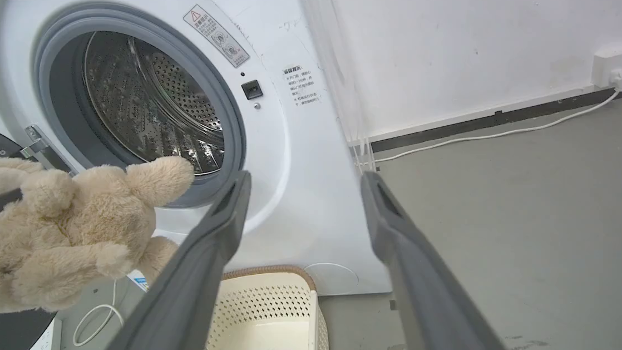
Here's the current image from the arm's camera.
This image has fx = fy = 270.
Check whether the surface at <264, 20> lies at a greater depth than the surface at <598, 71>. Format: JSON
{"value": false}
The surface at <358, 42> from the surface at <598, 71>, distance? Report lengths in inches. A rough figure will do. Format: JSON
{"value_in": 26}
If you stretched a string from the surface at <264, 20> straight to the surface at <429, 2>, how long would it be? Report lengths in inches. A rough figure will do. Format: JSON
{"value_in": 24}
How much deeper does the surface at <358, 42> sit in the image than the surface at <87, 14>? Report lengths in inches. A rough figure will do. Format: JSON
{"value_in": 18}
Which has the lower depth value, the surface at <331, 207> or the surface at <429, 2>? Format: JSON
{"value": "surface at <331, 207>"}
Work out how far the surface at <603, 199> is from the surface at <331, 207>. Report lengths in inches. A rough figure will do. Format: JSON
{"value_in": 24}
Work out how far the surface at <603, 199> is from the camera's viewpoint. Report lengths in inches. A rough figure will do. Format: JSON
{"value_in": 23}
